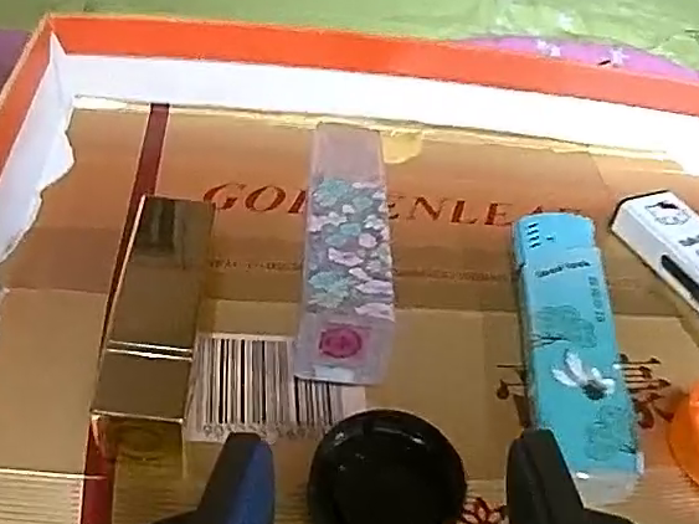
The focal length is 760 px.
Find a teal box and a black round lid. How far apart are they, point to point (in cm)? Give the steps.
Teal box: pixel (574, 339), depth ~ 17.4 cm
Black round lid: pixel (387, 482), depth ~ 13.9 cm
Difference in the image plane ~ 4.9 cm
Depth difference = 17.4 - 13.9 = 3.5 cm
Straight-line distance = sqrt(difference in the image plane**2 + depth difference**2) = sqrt(4.9**2 + 3.5**2) = 6.0 cm
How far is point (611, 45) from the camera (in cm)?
33.7
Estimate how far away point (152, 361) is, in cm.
13.9
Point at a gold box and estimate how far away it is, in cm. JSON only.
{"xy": [154, 314], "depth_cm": 14.7}
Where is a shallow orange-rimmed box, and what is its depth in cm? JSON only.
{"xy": [406, 57], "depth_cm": 23.6}
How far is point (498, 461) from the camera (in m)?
0.160
